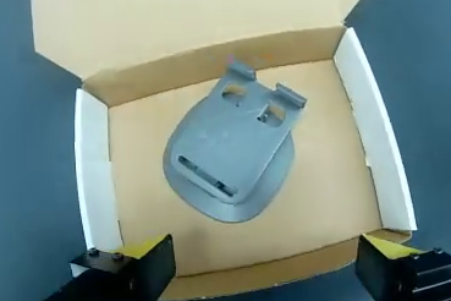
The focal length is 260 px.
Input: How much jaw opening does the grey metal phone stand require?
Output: 3.3in.
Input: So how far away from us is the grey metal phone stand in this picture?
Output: 6.6in.
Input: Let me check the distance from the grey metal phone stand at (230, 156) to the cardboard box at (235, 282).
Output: 3.2in.
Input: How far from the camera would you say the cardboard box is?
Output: 5.7in.
